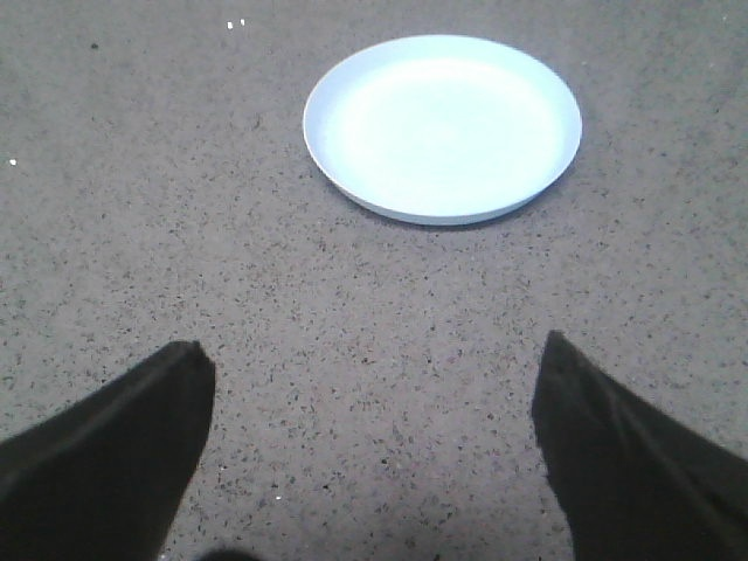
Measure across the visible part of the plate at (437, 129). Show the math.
Physical size: about 18.1 cm
Opposite edges: (304, 130), (581, 130)
Size in pixels = 581 - 304 = 277 px
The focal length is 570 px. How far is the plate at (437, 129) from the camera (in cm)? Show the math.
Depth = focal length * physical size / size in pixels = 570 * 18.1 / 277 = 37.2 cm
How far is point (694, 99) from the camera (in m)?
0.41
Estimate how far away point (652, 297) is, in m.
0.32
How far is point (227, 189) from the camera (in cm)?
37.8
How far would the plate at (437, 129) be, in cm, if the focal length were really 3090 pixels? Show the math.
Depth = focal length * physical size / size in pixels = 3090 * 18.1 / 277 = 201.9 cm
